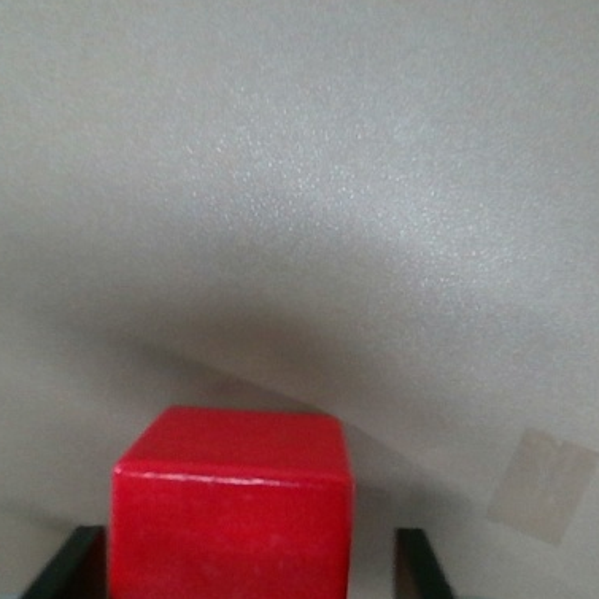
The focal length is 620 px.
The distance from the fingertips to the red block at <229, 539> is 49 mm.
